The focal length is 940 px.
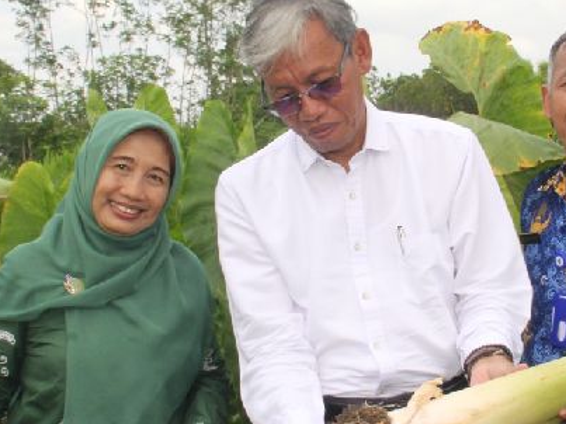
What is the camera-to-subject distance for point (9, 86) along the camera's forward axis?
12488 mm

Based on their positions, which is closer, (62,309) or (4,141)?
(62,309)

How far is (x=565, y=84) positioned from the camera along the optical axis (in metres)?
2.33

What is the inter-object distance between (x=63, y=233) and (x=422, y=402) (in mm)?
1029

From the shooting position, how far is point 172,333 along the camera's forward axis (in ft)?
7.69

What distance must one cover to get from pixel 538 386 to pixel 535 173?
1.25 meters

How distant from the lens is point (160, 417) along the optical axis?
2.31 m

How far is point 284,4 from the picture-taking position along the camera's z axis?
2.08 metres

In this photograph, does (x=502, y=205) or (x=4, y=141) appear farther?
(x=4, y=141)

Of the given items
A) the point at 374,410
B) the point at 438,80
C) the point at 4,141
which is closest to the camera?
the point at 374,410

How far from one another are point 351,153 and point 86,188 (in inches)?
26.2

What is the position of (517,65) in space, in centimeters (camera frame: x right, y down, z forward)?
(84, -53, 334)

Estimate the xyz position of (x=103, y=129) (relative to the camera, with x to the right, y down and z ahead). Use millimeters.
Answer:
(-437, -200, 2361)

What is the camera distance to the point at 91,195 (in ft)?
7.68

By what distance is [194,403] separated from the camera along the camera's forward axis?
7.90 ft

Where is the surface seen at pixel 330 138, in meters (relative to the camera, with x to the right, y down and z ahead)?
(0.11, -0.16, 2.10)

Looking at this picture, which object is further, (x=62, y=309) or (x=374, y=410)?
(x=62, y=309)

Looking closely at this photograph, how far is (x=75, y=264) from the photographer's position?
91.5 inches

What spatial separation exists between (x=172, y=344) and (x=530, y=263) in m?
0.92

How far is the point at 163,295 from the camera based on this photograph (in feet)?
7.84

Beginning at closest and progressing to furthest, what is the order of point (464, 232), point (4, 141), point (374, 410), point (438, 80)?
point (374, 410)
point (464, 232)
point (4, 141)
point (438, 80)

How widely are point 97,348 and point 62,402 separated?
15 cm

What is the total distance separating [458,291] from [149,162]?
82cm
